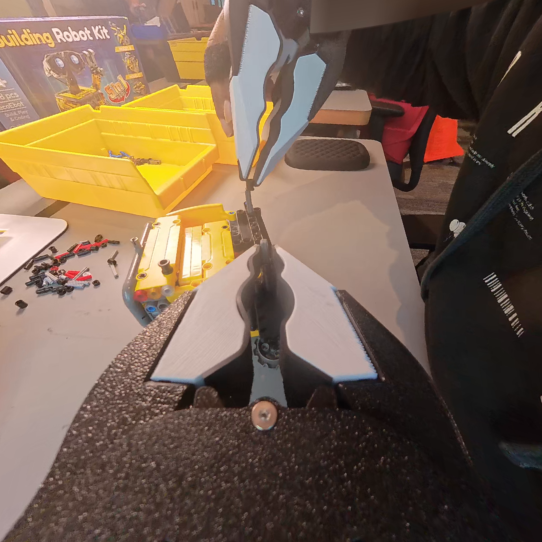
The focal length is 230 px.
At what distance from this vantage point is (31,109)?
1.440 feet

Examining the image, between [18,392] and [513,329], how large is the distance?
1.333 feet

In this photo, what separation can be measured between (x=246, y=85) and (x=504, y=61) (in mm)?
253

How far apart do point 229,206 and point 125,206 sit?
0.170 m

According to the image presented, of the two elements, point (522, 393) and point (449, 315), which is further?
point (449, 315)

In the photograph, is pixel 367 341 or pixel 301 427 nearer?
pixel 301 427

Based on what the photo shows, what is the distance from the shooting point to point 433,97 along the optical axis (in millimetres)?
296

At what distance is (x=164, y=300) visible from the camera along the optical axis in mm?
148

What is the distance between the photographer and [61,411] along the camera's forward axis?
19.6 centimetres

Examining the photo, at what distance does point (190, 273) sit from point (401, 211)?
1768 millimetres

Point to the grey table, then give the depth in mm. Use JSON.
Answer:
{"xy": [331, 234], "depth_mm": 346}

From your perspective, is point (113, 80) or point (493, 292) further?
point (113, 80)

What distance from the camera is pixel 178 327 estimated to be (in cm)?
7.9

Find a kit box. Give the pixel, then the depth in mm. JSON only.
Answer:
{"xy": [67, 67], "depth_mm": 452}

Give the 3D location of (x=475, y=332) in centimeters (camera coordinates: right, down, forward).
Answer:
(16.4, 5.0, 18.3)

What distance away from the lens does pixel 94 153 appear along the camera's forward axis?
19.97 inches

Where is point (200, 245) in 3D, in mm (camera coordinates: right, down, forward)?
(-56, -20, 179)

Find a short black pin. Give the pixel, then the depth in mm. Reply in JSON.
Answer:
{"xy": [249, 199], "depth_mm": 197}

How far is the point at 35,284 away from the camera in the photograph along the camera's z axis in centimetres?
28.3

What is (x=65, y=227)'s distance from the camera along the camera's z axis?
1.192 feet
